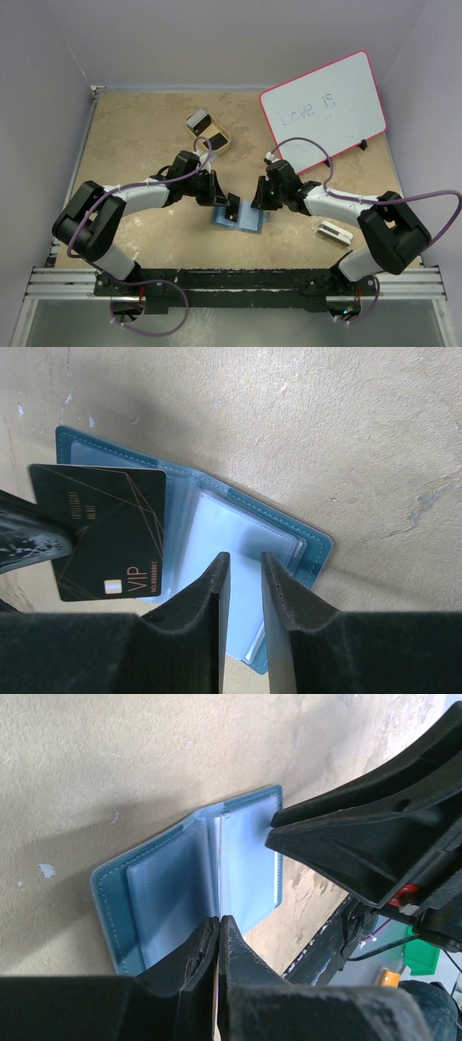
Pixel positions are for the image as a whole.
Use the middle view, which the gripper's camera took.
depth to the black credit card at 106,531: 155 mm
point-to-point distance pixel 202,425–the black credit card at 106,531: 70 mm
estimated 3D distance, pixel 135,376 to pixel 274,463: 89 mm
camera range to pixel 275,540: 152 mm
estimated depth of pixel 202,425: 159 mm
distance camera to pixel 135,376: 169 mm
